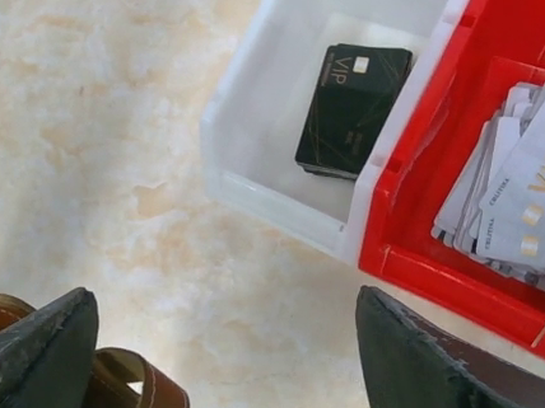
Input: Range to the spot at pixel [28, 187]?
Output: Approx. 0.482 m.
Input: How far would I have to move to get from the spot at pixel [352, 259] to the spot at pixel [280, 62] in a straight line?
Output: Approx. 0.147 m.
Input: Which sits in front relative to the camera, the spot at pixel [394, 340] or the spot at pixel [4, 200]?
Output: The spot at pixel [394, 340].
Input: Need depth of the spot at pixel [495, 231] from the camera.
Output: Approx. 0.323 m.
Input: How far does the camera sit from the spot at pixel [280, 62]?
Output: Approx. 0.387 m.
